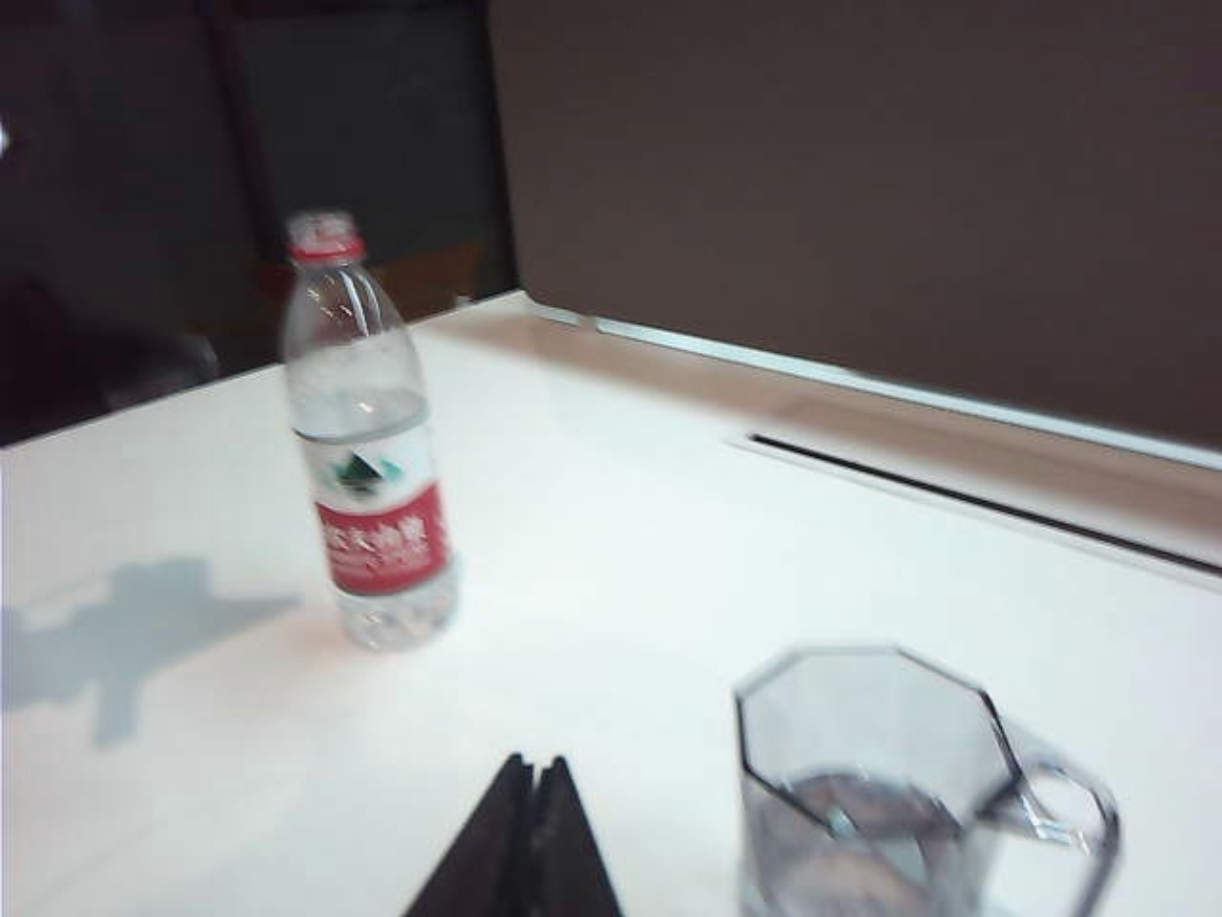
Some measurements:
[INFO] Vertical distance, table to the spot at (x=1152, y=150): 21 cm
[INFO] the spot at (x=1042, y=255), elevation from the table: 14 cm
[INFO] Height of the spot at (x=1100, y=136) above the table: 22 cm
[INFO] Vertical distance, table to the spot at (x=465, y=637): 0 cm
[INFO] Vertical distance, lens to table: 29 cm
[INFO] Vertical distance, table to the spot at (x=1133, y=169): 20 cm
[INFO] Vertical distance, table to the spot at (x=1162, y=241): 15 cm
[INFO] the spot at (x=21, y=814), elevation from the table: 0 cm
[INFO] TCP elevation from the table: 22 cm
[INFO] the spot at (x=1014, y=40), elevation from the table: 27 cm
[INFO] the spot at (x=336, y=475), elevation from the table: 11 cm
